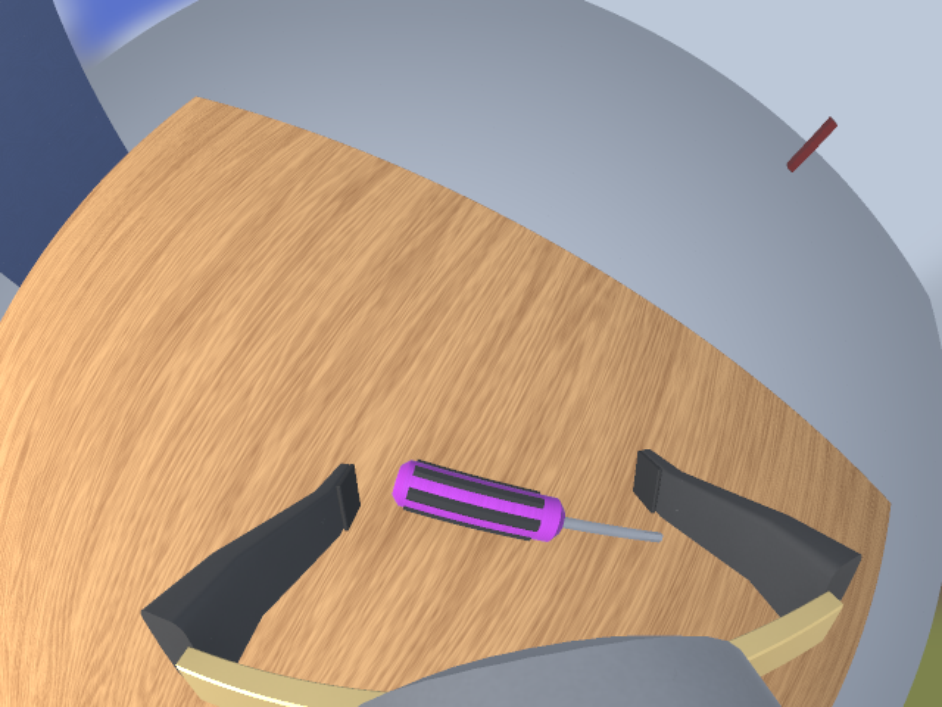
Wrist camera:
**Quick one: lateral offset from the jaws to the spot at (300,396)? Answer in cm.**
7.8 centimetres to the left or so.

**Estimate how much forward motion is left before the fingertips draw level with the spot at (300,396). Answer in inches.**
Approx. 0.9 inches.

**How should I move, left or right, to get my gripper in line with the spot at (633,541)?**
Right, as far as I can tell.

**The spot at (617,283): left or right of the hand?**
Right.

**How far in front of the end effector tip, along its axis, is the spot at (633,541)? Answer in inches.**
About 0.4 inches, forward only.

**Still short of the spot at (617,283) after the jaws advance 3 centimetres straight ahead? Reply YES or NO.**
YES

